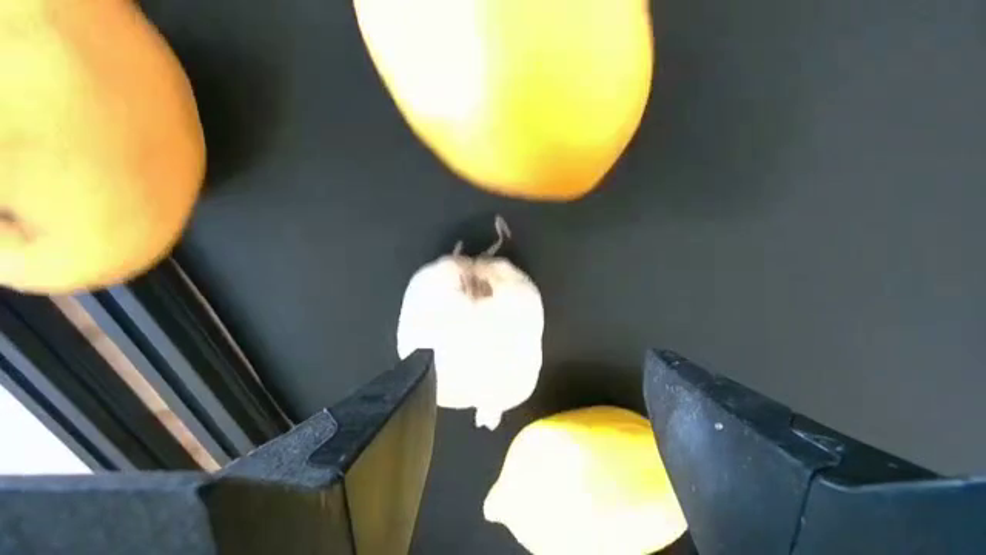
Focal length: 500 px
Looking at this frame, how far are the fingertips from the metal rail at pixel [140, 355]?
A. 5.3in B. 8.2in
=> A
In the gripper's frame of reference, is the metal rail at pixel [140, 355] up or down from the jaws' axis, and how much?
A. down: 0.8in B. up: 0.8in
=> A
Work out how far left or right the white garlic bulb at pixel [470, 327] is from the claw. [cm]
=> left: 1.7cm
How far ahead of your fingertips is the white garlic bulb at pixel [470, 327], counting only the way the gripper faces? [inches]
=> 1.0in
